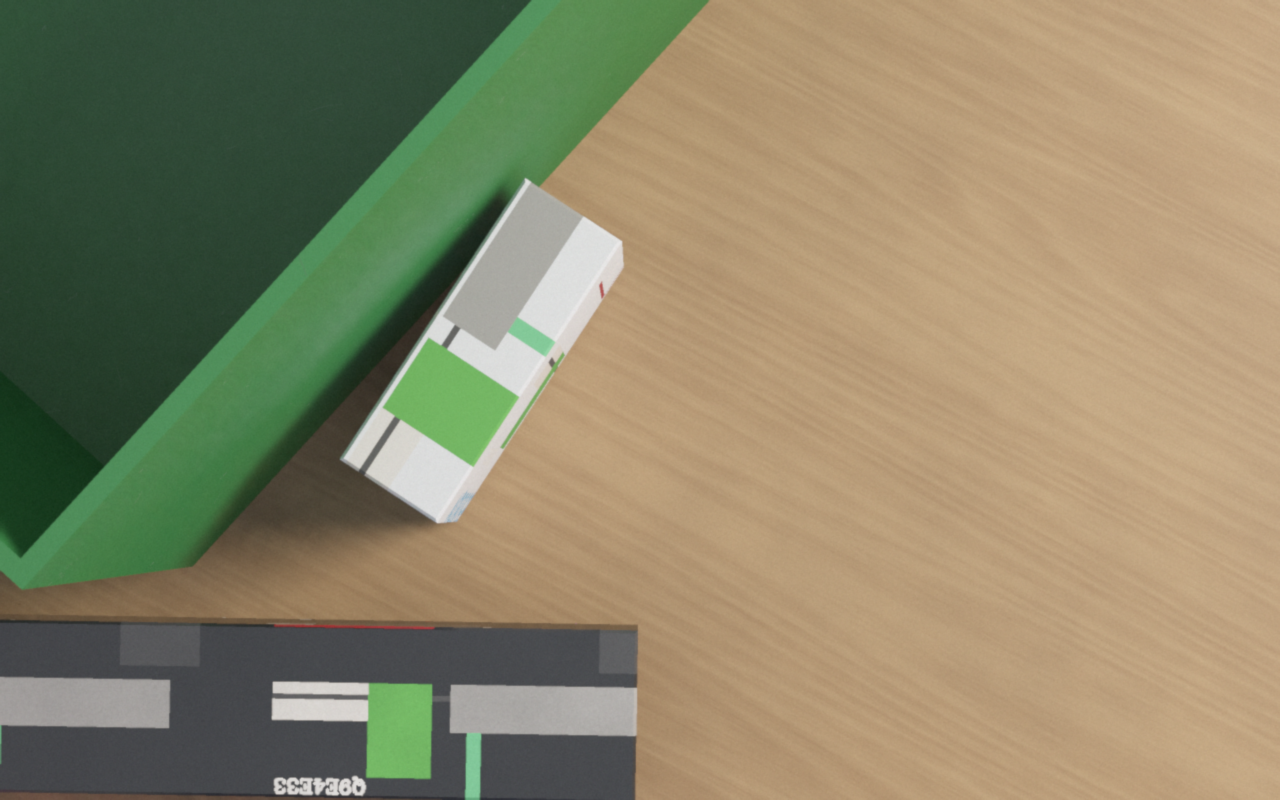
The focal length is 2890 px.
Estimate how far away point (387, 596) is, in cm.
79.4
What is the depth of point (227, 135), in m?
0.80
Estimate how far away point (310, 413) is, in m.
0.75
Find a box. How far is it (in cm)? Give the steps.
Location: (486, 354)
Opposite edges: (395, 494), (579, 214)
Span in the image = √((579 - 395)² + (494 - 214)²) = 335 px
Physical span ≈ 8.3 cm
Depth = focal length · physical span / span in the image = 2890 · 8.3 / 335 = 71.6 cm
